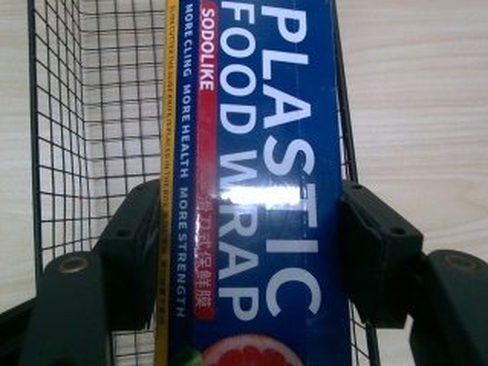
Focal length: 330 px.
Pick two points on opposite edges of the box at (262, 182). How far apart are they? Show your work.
Physical size ≈ 4.2 cm
Edges: (161, 182), (340, 182)
Size in pixels = 340 - 161 = 179 px
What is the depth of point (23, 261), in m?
0.217
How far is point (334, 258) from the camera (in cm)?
7.5
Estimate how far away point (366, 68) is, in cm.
24.1
